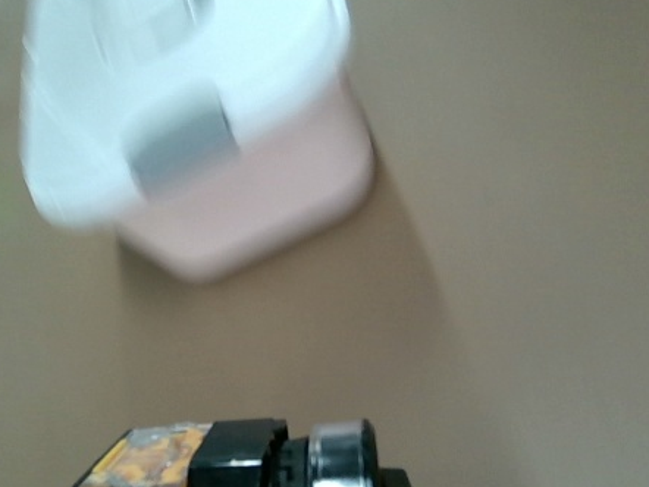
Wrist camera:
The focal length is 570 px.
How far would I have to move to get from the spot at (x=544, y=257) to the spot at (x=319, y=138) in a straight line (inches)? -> 6 in
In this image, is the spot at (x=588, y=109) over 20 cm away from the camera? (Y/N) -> Y
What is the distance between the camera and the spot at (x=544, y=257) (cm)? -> 37 cm
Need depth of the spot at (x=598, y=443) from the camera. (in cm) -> 31 cm
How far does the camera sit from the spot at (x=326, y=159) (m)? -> 0.40 m
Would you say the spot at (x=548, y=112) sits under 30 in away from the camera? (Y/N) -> Y
